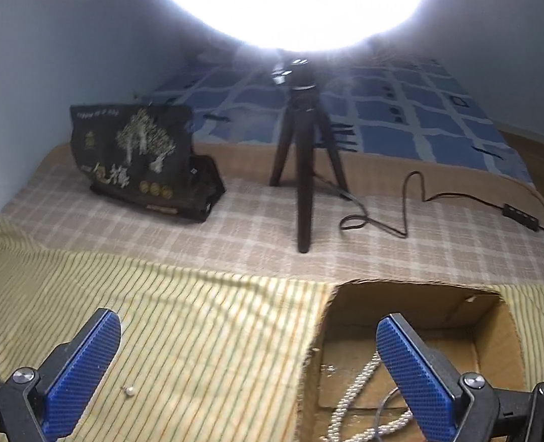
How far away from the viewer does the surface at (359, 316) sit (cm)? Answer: Approximately 25.7 centimeters.
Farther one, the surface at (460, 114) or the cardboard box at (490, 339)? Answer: The surface at (460, 114) lies farther out.
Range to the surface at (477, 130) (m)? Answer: Its depth is about 0.627 meters.
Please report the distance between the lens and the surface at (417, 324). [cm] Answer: Maybe 25.5 centimeters.
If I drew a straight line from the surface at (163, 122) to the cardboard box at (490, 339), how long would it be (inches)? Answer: I'd say 16.1 inches.
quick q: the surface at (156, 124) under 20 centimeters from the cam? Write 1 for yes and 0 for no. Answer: 0
